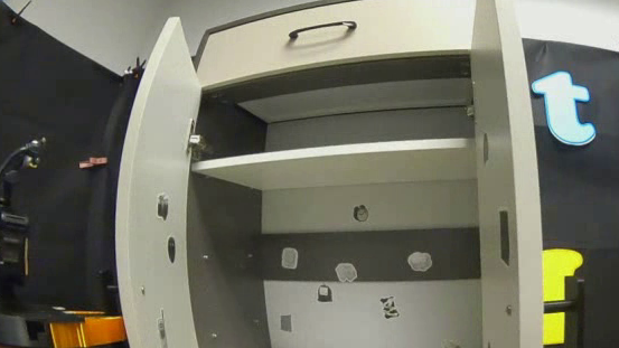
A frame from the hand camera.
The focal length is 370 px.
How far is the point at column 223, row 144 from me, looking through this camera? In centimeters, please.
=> Looks like 76.2 centimetres.
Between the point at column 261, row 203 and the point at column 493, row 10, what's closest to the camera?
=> It looks like the point at column 493, row 10 is nearer.
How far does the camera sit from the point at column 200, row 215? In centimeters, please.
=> Around 68.5 centimetres.
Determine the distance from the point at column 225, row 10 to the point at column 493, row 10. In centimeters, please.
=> About 152.7 centimetres, straight-line.
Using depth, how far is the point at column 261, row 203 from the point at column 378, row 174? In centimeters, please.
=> Approximately 33.6 centimetres.
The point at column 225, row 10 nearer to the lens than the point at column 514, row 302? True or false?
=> false
